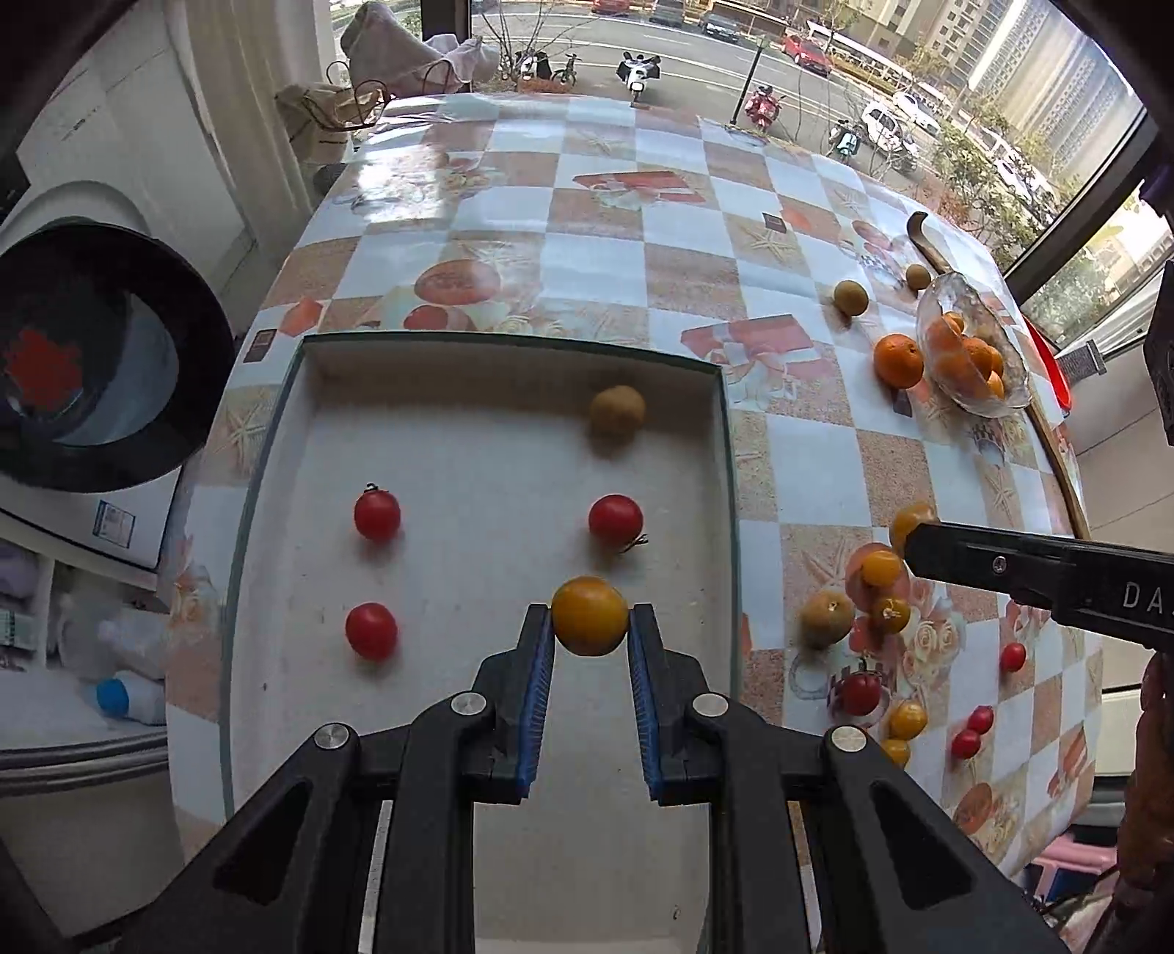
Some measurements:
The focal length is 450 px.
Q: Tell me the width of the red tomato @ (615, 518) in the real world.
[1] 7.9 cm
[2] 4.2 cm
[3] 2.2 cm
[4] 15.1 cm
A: [3]
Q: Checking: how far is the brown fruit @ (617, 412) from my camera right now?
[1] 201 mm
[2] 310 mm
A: [1]
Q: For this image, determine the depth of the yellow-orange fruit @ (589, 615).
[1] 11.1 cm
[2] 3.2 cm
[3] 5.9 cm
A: [1]
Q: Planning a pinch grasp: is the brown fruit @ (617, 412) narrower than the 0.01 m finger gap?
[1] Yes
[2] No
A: [2]
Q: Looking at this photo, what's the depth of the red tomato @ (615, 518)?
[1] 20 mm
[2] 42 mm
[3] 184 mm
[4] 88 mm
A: [3]
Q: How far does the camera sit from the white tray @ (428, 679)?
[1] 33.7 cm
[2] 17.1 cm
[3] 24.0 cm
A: [2]
